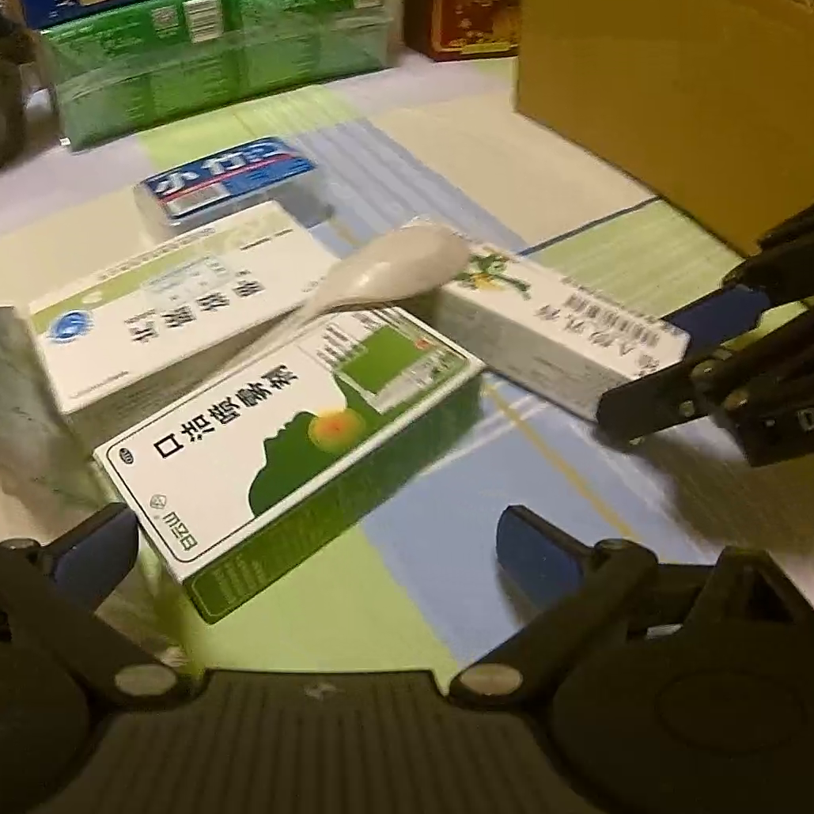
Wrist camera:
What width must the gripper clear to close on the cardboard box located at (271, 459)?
2.3 in
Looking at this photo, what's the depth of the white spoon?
8.2 in
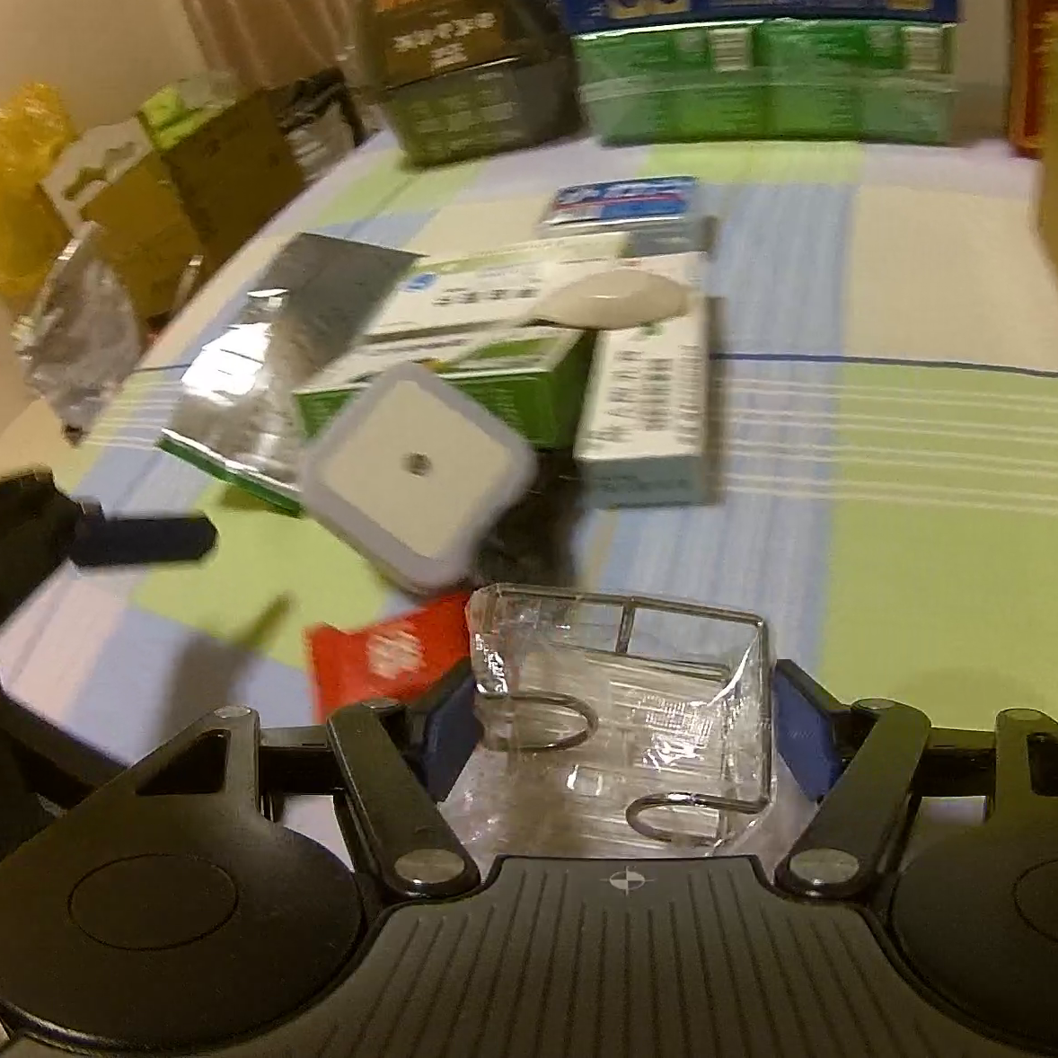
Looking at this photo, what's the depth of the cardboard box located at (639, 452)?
8.4 in
